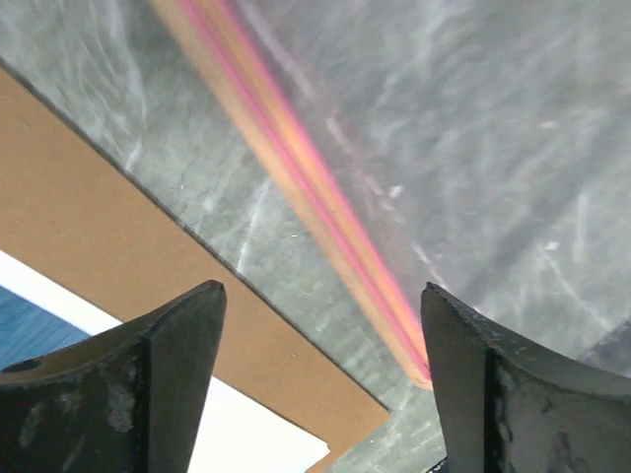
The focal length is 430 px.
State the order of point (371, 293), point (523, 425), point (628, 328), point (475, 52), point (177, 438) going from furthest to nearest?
point (628, 328)
point (371, 293)
point (475, 52)
point (177, 438)
point (523, 425)

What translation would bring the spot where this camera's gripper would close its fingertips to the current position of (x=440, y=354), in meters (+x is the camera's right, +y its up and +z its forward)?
(0.034, -0.015, -0.029)

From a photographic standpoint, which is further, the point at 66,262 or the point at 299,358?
the point at 299,358

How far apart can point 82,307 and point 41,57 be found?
13.0 centimetres

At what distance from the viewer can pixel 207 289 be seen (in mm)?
134

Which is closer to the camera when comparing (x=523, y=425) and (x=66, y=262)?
(x=523, y=425)

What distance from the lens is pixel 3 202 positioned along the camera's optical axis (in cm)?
21.4

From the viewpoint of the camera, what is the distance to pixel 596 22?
24.9 centimetres

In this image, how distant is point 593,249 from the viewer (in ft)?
1.064

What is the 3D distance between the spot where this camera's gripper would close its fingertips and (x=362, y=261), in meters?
0.133

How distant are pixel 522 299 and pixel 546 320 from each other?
41 millimetres

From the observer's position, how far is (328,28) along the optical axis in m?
0.218

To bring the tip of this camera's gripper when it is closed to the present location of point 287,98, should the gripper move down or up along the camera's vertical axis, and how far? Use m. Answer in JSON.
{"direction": "up", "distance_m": 0.092}

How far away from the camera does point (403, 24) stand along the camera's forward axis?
22.5 centimetres

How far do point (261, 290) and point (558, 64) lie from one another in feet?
0.762

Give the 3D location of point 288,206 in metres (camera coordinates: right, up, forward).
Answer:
(-0.016, 0.018, 0.252)

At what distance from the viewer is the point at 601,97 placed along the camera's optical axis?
0.271m

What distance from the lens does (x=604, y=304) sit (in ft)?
1.161

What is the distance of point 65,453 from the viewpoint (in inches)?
2.60

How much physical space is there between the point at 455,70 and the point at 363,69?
0.057 meters

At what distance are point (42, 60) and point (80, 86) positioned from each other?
17 millimetres

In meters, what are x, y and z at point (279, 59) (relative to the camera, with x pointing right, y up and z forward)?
(-0.018, 0.090, 0.219)

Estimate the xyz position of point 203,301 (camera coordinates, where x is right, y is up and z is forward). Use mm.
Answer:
(-33, -19, 129)

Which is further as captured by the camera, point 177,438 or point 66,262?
point 66,262

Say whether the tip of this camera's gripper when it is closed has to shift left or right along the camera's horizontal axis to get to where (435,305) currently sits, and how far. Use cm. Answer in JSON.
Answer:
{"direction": "right", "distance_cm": 3.4}

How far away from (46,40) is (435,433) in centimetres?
38.6

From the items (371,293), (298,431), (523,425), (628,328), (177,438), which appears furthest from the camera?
(628,328)
